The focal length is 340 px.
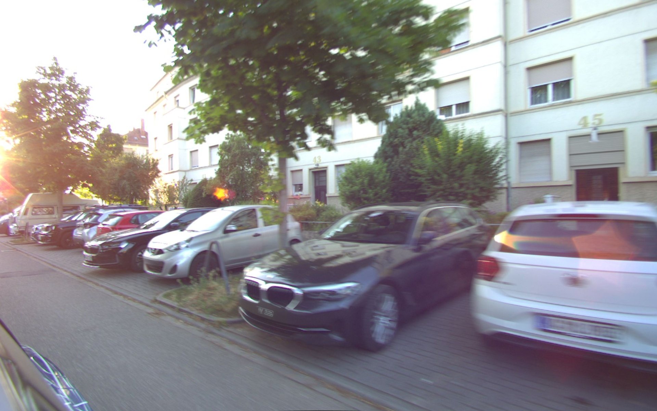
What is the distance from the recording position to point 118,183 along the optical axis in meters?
29.0

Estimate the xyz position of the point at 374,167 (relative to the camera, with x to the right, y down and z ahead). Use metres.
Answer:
(1.77, -1.23, 11.96)

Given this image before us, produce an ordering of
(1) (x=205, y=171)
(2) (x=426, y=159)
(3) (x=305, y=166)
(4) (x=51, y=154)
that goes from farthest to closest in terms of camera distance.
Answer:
(1) (x=205, y=171) > (3) (x=305, y=166) > (4) (x=51, y=154) > (2) (x=426, y=159)

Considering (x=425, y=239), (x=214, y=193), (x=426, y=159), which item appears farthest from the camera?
(x=214, y=193)

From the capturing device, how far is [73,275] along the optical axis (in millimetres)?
8376

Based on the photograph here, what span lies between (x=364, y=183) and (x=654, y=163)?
397 inches

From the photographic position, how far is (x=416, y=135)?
40.3 feet

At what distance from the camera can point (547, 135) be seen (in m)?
13.7

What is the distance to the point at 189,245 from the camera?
6.62 m

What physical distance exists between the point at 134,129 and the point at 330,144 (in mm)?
76706

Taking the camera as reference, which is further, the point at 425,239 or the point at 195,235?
the point at 195,235

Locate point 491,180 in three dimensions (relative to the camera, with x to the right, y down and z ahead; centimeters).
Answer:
(534, -74, 1085)

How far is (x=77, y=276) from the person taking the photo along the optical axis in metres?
8.17

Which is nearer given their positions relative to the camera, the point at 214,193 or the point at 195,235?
the point at 195,235

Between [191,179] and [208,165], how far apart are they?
317 centimetres

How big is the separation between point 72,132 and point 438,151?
17.7m

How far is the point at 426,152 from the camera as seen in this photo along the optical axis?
1117 cm

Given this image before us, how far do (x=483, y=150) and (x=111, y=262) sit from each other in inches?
416

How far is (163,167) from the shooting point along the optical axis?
35.7 m

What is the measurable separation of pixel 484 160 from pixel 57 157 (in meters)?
19.6

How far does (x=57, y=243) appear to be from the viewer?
43.2 ft

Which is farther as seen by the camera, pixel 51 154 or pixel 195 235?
pixel 51 154

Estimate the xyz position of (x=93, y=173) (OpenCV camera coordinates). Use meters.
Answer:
(-11.13, -1.43, 16.51)
